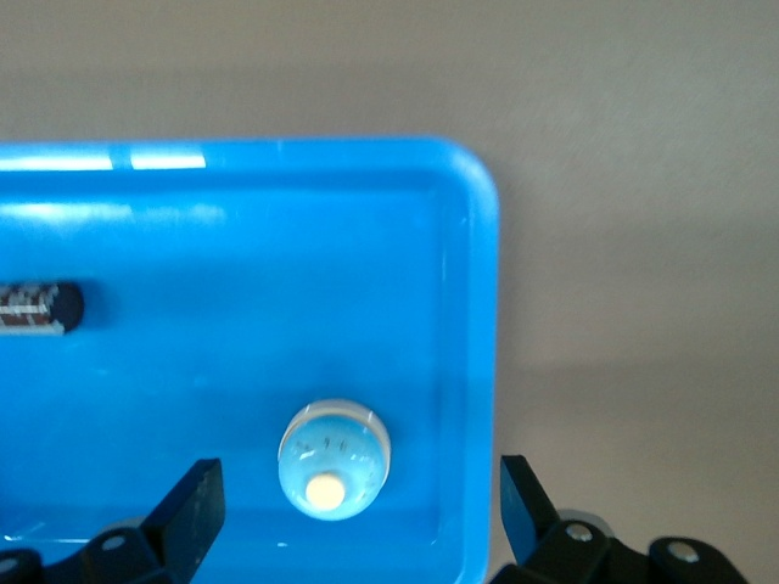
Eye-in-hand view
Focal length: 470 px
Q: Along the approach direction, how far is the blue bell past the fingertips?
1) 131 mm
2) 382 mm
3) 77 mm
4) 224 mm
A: 3
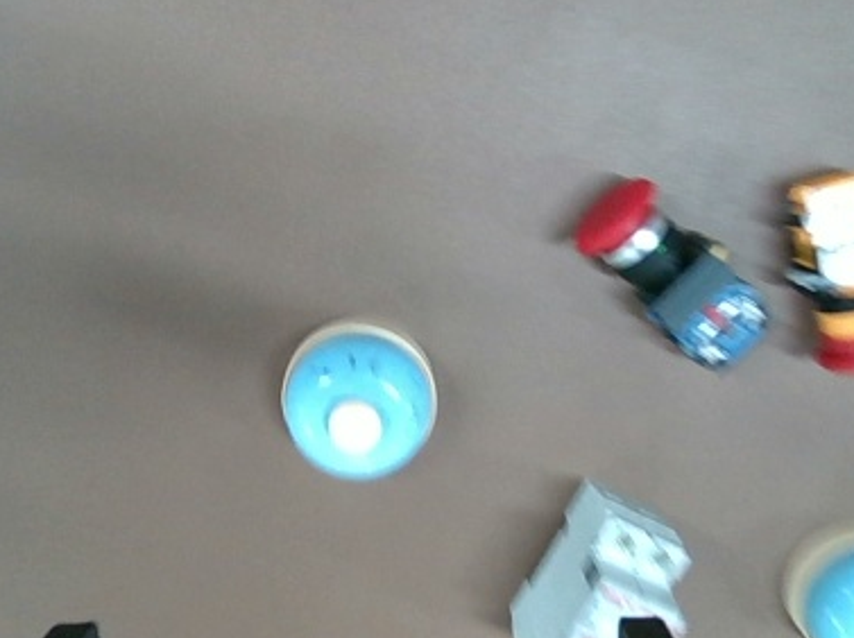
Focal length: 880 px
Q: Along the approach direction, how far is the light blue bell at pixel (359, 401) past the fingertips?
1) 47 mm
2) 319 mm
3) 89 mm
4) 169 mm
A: 4
